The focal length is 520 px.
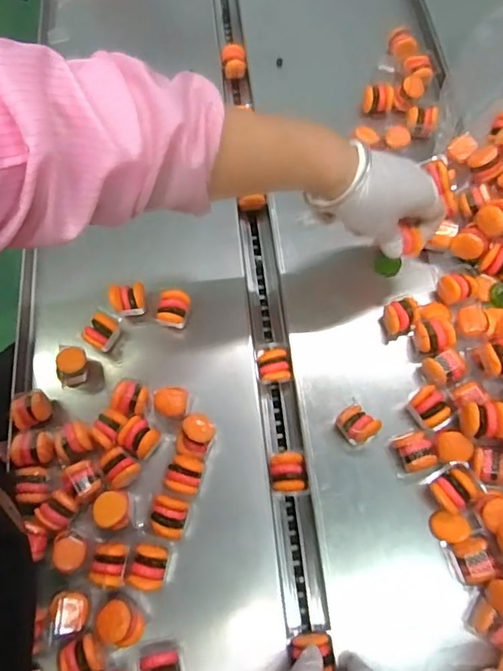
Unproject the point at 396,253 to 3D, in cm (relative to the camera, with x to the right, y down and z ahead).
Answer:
(12.9, -7.5, 47.4)

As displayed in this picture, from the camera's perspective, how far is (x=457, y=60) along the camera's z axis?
0.517 m

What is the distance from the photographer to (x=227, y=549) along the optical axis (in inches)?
28.77

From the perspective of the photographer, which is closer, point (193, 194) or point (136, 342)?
point (193, 194)

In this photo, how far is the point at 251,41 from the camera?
1318 millimetres

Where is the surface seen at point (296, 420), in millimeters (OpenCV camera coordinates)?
(42, 82, 513)

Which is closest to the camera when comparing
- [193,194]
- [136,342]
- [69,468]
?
[193,194]

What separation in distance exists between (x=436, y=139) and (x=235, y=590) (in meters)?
0.609

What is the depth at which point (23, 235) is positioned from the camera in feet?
1.097

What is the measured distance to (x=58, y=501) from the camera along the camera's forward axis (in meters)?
0.445

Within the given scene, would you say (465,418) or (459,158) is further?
(459,158)

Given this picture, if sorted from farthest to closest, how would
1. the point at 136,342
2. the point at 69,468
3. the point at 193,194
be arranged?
the point at 136,342, the point at 69,468, the point at 193,194

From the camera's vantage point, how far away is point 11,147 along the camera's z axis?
0.278m

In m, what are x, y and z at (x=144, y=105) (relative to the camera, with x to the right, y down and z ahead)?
(-0.068, -0.146, 0.319)

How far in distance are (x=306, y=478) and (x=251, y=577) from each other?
0.307 metres

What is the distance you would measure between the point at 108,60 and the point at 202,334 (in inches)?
10.55

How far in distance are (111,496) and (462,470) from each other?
0.296 meters

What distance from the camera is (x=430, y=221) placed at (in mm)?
464

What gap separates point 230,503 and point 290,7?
45.02 inches

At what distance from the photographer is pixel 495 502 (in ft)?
1.428

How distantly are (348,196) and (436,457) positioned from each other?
232 mm

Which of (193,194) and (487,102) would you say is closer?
(193,194)

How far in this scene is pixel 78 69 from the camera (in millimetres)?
315
